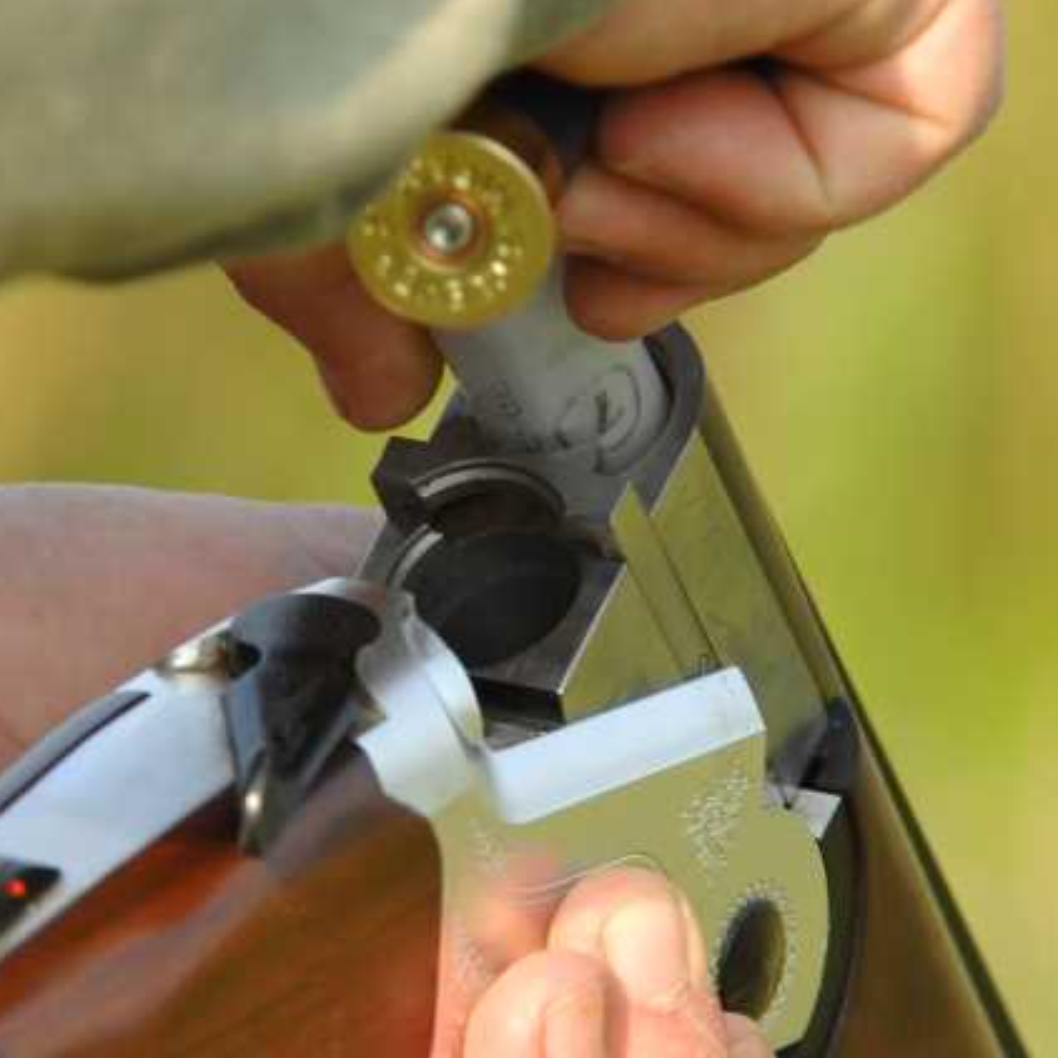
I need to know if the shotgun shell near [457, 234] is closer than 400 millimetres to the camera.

Nope

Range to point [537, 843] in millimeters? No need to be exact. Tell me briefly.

The range from the camera to point [537, 843] is 594 millimetres.

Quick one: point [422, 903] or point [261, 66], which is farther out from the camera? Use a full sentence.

Between point [261, 66] and point [422, 903], the more distant from the lens is point [422, 903].

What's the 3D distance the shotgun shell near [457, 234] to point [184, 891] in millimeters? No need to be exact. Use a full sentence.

distance from the shotgun shell near [457, 234] to point [184, 891] is roughly 75 millimetres

